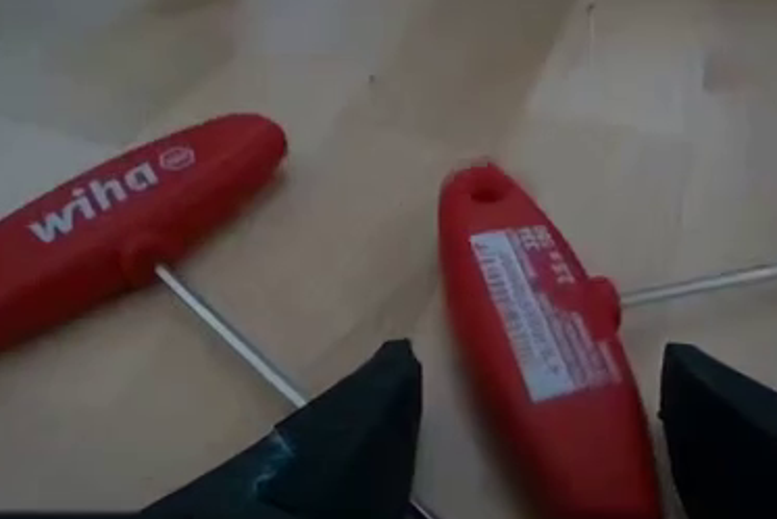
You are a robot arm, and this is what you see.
Operator: fingers to the red handle at column 76, row 249 how far
Roughly is fine.
Robot: 87 mm
